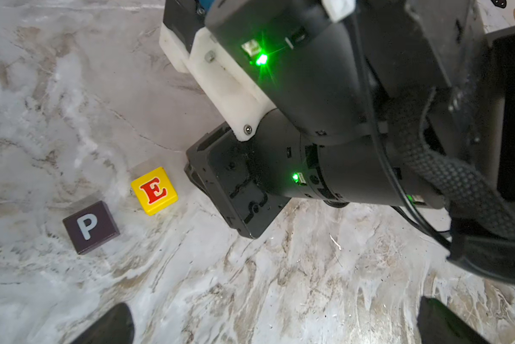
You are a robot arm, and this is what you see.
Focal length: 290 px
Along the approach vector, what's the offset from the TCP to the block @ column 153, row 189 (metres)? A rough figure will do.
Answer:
0.14 metres
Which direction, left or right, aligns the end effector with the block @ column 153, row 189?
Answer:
left
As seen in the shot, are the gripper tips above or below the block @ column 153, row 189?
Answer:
below
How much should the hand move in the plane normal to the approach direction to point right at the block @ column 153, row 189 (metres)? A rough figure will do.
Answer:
0.11 metres to the left and 0.05 metres down
